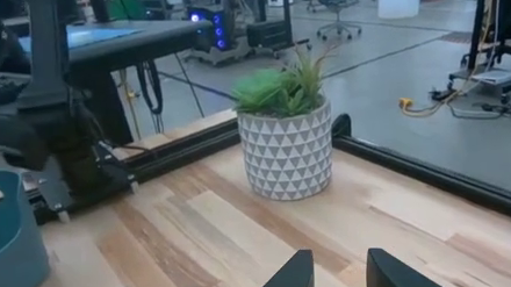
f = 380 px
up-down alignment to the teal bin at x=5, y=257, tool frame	down by 132mm
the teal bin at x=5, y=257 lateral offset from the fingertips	left by 312mm
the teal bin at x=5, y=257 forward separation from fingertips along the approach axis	234mm
